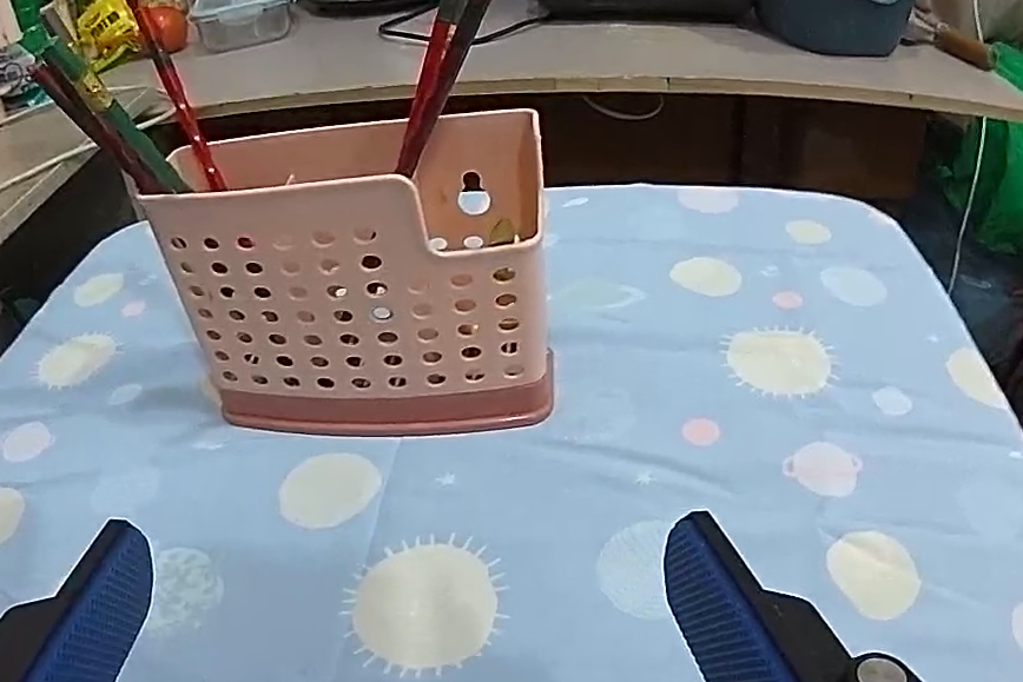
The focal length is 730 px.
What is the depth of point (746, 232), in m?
0.482
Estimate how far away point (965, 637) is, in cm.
22.3
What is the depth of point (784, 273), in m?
0.438
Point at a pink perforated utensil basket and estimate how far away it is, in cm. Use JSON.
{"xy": [373, 299], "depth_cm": 33.2}
